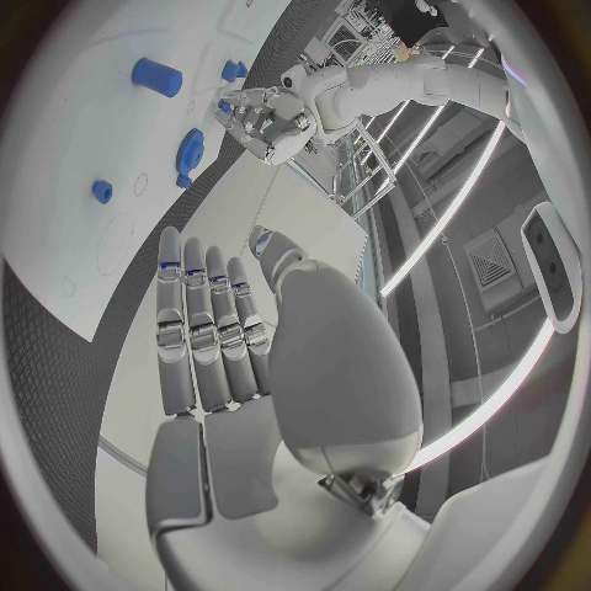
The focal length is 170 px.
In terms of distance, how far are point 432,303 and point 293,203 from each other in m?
2.121

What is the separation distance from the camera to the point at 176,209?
278 mm

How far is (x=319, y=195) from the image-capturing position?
51.63 inches

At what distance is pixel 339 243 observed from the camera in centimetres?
143.7

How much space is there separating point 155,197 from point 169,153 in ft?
0.181

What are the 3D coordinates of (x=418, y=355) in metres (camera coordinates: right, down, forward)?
(1.792, 0.671, 1.849)

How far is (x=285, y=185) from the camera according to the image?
1.214 metres

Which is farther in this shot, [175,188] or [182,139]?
[175,188]

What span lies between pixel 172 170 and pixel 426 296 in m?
2.740

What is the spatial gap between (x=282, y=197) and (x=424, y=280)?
7.243 ft

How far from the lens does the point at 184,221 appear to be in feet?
1.155

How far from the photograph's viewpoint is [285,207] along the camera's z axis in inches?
48.88

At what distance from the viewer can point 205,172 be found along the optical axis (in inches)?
12.87

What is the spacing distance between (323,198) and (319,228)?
0.714 feet

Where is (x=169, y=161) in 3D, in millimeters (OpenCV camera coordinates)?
(-163, -146, 164)

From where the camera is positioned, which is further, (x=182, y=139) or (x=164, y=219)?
(x=164, y=219)

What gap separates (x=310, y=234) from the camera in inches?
52.56

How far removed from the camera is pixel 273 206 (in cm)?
121.5

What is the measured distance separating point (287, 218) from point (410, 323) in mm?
2088

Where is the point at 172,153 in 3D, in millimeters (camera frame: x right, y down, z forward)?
(-157, -154, 161)
